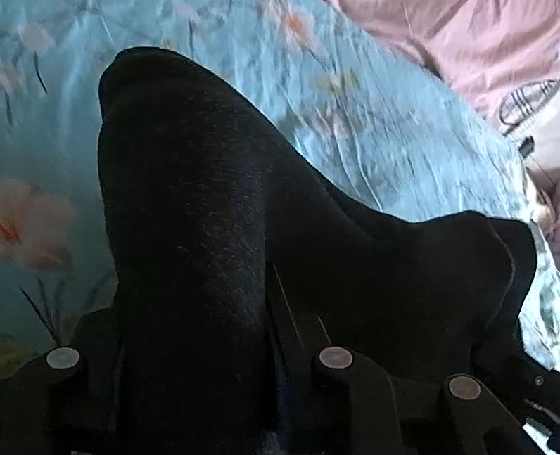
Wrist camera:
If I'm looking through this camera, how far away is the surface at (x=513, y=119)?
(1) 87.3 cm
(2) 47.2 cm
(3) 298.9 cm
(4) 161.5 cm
1
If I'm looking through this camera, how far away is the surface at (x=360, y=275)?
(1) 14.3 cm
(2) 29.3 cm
1
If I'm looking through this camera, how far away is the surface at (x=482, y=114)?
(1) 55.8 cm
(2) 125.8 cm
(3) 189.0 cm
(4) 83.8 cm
4
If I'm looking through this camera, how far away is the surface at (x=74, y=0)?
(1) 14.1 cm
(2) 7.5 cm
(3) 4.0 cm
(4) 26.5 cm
4
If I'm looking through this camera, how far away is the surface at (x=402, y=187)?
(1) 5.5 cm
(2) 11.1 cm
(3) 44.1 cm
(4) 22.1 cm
3
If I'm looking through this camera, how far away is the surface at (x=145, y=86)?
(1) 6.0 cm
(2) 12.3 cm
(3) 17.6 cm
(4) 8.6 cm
2
